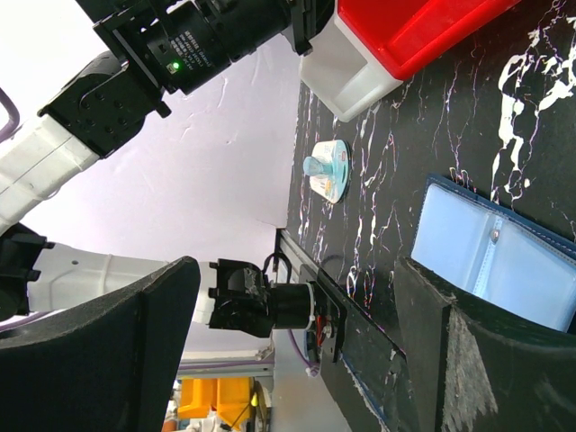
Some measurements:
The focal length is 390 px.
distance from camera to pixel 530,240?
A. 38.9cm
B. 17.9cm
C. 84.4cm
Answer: B
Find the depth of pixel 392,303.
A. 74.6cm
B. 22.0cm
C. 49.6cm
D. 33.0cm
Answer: D
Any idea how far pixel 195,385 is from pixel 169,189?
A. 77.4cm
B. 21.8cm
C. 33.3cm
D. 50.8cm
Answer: D
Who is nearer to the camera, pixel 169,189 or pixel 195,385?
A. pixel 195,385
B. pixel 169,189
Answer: B
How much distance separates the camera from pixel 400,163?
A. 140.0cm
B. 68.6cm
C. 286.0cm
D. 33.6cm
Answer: D
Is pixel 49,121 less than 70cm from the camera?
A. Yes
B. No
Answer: A
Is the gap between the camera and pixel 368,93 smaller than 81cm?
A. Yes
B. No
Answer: A
